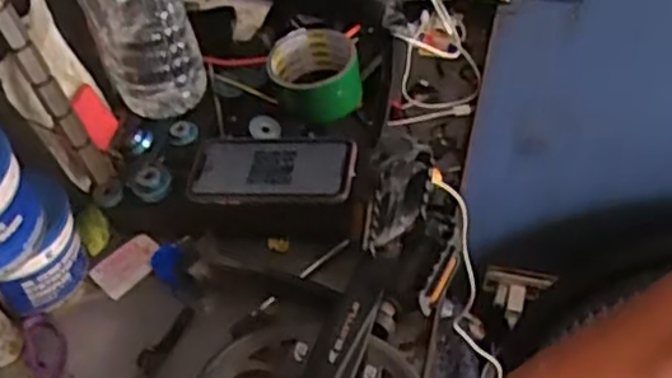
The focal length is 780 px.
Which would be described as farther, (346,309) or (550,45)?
(550,45)

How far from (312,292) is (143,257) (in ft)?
0.607

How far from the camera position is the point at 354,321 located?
614 millimetres

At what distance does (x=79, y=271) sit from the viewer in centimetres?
71.4

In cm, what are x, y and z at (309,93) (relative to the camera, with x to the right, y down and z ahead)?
(-2.5, -9.0, 74.8)

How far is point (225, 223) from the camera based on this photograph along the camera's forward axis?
0.722 m

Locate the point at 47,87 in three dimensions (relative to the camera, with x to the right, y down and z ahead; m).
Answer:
(-0.237, -0.084, 0.642)

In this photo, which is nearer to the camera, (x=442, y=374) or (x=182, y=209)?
(x=182, y=209)

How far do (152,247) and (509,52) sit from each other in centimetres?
51.1

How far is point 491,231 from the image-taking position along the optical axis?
1.230m

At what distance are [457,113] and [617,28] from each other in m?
0.249

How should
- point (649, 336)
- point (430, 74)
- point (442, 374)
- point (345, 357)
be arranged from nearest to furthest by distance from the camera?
point (649, 336)
point (345, 357)
point (430, 74)
point (442, 374)

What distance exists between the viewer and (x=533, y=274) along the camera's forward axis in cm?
132.1

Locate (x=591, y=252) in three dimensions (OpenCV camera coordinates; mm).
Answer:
(387, 97, 1198)

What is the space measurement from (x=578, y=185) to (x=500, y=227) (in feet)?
0.452

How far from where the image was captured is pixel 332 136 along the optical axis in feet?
2.434

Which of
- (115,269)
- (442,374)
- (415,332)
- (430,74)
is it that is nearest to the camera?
(415,332)

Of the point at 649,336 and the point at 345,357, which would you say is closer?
the point at 649,336

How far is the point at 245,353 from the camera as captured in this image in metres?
0.610

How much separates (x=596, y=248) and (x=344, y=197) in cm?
64.4

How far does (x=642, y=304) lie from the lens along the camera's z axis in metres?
0.421

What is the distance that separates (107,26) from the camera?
2.412 feet

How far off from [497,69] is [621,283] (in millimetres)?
373
